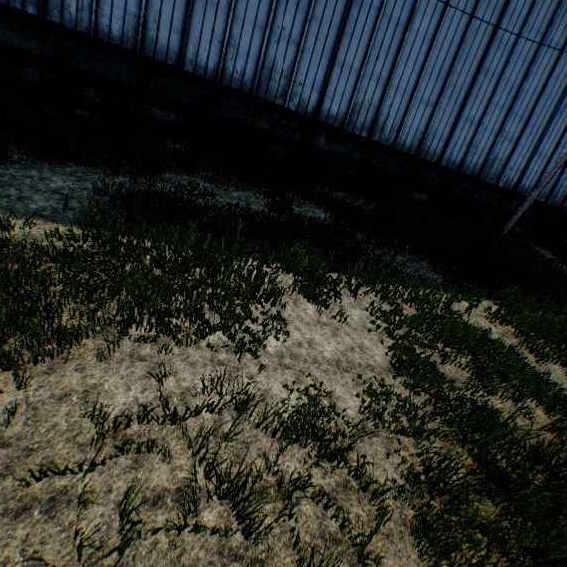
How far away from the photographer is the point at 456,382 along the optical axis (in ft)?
19.2

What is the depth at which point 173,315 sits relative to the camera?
183 inches

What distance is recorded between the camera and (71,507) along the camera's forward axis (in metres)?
2.67

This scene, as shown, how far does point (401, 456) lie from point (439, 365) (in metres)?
2.43

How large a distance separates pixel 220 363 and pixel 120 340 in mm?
1303

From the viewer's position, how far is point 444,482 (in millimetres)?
4051

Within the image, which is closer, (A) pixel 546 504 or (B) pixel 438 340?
(A) pixel 546 504

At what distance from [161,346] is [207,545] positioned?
2.20 meters

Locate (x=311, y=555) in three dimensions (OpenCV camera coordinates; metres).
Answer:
(0.22, 2.19, 2.69)

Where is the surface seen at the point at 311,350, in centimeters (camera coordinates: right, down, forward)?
(44, 107, 517)

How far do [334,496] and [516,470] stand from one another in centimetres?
292

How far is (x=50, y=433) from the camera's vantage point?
3014mm

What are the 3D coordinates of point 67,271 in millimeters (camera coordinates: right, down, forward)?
(-3220, -191, 4677)

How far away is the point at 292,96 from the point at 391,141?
211 inches

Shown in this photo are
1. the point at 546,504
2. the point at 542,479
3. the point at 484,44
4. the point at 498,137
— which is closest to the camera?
the point at 546,504

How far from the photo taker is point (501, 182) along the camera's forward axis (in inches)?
714

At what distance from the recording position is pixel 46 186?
6265 millimetres

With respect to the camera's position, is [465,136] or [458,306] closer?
[458,306]

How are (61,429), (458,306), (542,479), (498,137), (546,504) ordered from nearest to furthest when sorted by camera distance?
1. (61,429)
2. (546,504)
3. (542,479)
4. (458,306)
5. (498,137)

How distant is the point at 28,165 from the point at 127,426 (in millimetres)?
6566

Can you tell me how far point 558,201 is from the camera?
20.0 m

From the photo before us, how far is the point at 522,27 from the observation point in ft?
48.1

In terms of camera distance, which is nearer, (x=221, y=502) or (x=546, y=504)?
(x=221, y=502)
